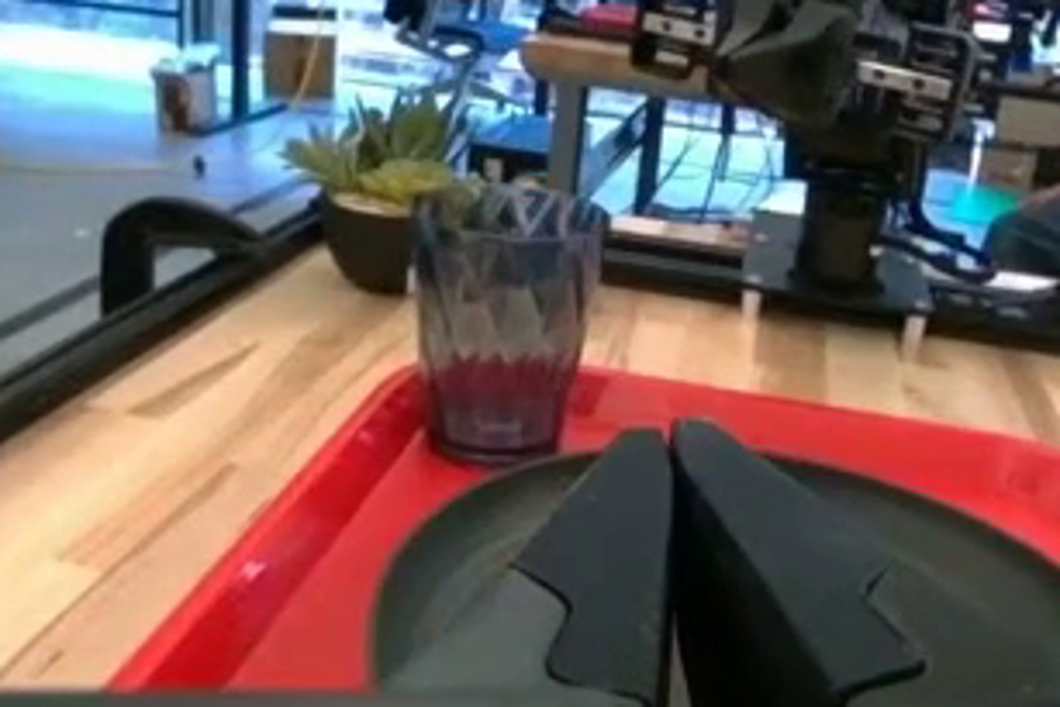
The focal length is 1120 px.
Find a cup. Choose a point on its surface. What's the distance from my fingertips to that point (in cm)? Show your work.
Where the fingertips would meet: at (663, 473), depth ≈ 11.0 cm
Cup: at (505, 246), depth ≈ 46.0 cm
Ahead = object depth - fingertip depth = 46.0 - 11.0 = 35.0 cm
Right of the fingertips ≈ -3.2 cm
Down from the fingertips ≈ -3.2 cm
Distance = sqrt(ahead^2 + right^2 + down^2) = sqrt(35.0^2 + (-3.2)^2 + (-3.2)^2) = 35.3 cm
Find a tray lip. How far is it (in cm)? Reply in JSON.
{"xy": [222, 577], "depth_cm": 37.2}
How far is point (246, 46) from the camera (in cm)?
404.1
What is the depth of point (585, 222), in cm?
50.4
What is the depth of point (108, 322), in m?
0.577
